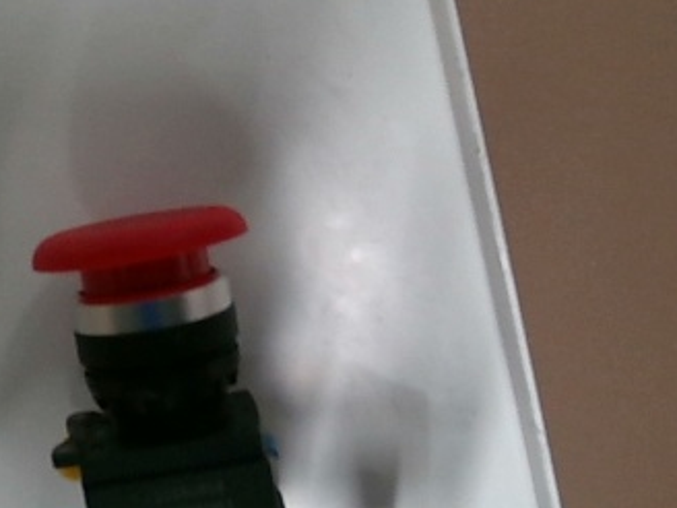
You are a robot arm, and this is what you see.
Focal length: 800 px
The surface at x=325, y=50 has a depth from the camera of 163 millimeters.
Seen from the camera, the surface at x=100, y=23 lies at a depth of 155 millimeters.
The button at x=159, y=432 is at a depth of 137 millimeters.
From the viewpoint of this photo, the surface at x=308, y=149 is 163 millimeters away.
Between the surface at x=397, y=240 and the surface at x=112, y=226, the one that comes first in depth is the surface at x=112, y=226.
The camera sees the surface at x=203, y=38 at a depth of 159 millimeters.
Going straight from the button at x=159, y=432 to the surface at x=203, y=38 covers 78 millimeters.
The surface at x=461, y=366 lies at roughly 170 millimeters from the camera.
